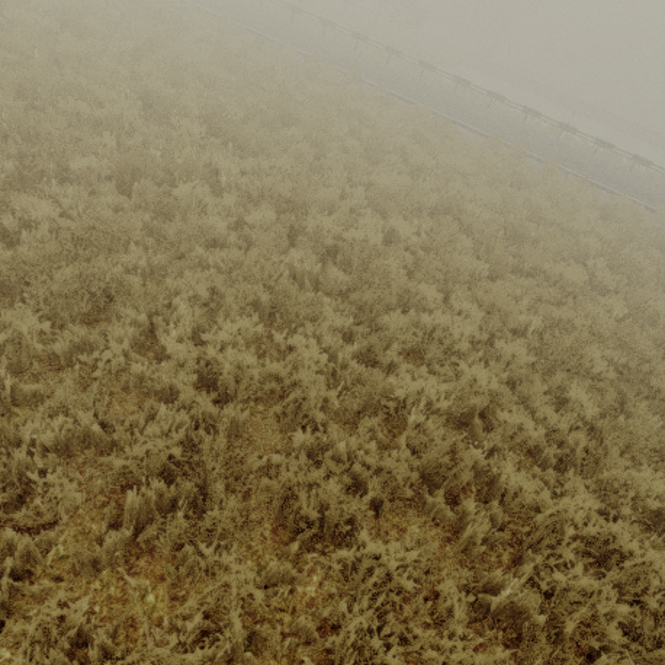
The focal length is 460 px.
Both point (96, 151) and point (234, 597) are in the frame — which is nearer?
point (234, 597)

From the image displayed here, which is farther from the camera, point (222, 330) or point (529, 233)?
point (529, 233)

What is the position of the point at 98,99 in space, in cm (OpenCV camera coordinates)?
(-399, -398, 866)

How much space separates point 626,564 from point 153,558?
12.2 feet

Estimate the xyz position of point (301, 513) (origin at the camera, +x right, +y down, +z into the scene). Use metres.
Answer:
(-0.23, 1.38, 3.48)

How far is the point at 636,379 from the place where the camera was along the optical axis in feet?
22.0

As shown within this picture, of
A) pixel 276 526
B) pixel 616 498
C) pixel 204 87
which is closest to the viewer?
pixel 276 526

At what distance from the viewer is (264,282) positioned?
575 cm

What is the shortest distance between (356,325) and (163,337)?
8.16 ft

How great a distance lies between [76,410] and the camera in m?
3.58

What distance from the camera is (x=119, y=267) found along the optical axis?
17.1 feet

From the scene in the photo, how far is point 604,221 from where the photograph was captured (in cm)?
1377

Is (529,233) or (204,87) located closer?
(529,233)

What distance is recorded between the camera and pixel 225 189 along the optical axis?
778 centimetres

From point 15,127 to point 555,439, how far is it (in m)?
8.51

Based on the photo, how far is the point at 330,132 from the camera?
12.2m

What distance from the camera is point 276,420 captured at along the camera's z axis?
14.9ft

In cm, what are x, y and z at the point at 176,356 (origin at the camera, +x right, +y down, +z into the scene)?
(-143, 24, 443)

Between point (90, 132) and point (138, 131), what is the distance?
1.07 meters

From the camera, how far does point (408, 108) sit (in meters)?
18.7

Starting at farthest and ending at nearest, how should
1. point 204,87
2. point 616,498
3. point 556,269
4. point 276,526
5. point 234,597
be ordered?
point 204,87 → point 556,269 → point 616,498 → point 276,526 → point 234,597

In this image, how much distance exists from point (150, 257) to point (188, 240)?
0.63 meters
